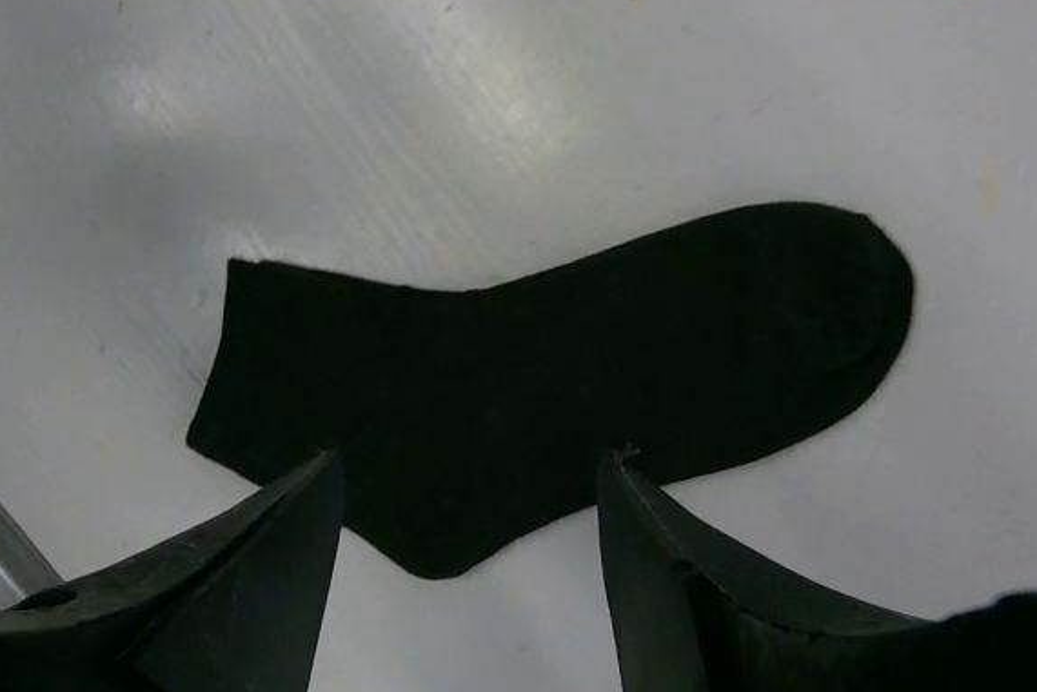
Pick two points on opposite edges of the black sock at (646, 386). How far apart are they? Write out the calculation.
True span ≈ 25.9 cm
Edges: (188, 434), (893, 361)
Apparent span = √((893 - 188)² + (434 - 361)²) = 709 px
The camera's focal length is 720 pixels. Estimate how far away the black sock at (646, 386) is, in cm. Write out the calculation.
Depth = focal length · true span / apparent span = 720 · 25.9 / 709 = 26.3 cm
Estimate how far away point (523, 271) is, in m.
0.263
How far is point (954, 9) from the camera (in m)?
0.242
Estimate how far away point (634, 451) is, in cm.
26.1
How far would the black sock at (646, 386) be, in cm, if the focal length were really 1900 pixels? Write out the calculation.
Depth = focal length · true span / apparent span = 1900 · 25.9 / 709 = 69.4 cm
